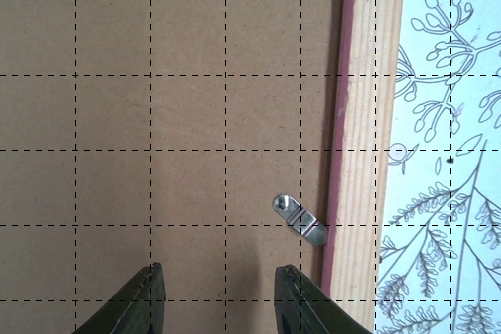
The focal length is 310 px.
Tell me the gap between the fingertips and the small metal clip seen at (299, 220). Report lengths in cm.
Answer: 3.8 centimeters
